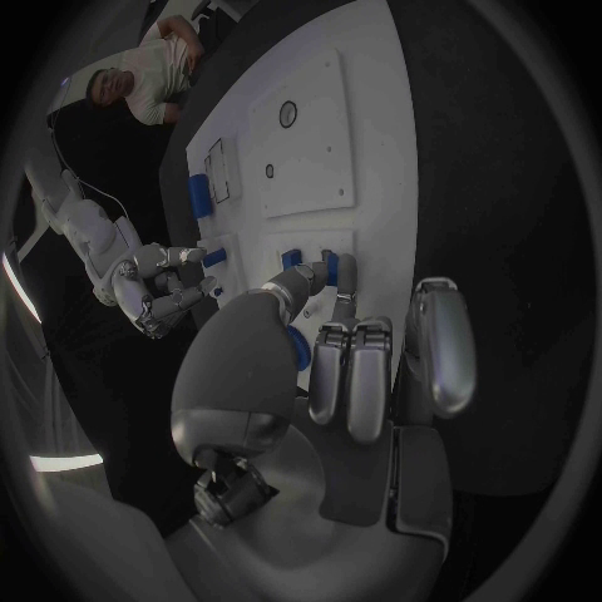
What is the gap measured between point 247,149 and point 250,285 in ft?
0.506

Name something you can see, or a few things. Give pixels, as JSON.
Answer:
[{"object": "peg", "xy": [330, 266]}]

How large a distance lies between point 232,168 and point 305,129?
0.372 ft

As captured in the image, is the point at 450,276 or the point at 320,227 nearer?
the point at 450,276

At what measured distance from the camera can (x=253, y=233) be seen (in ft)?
0.690

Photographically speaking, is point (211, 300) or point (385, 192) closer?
point (385, 192)

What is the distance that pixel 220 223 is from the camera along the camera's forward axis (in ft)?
0.824

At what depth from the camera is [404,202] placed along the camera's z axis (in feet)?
0.343

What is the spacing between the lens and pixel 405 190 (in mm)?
100

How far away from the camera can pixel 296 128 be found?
12.1cm

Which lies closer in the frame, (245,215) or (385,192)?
(385,192)

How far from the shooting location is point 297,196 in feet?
0.480

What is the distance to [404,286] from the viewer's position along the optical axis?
0.127 meters

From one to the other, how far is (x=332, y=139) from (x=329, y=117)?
16mm

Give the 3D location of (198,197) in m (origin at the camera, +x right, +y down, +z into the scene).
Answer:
(-0.169, -0.135, 0.224)

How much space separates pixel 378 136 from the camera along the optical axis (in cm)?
9.6

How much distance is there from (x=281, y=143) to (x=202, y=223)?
0.780 feet

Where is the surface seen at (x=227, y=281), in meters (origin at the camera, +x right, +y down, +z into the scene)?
(-0.130, -0.029, 0.275)
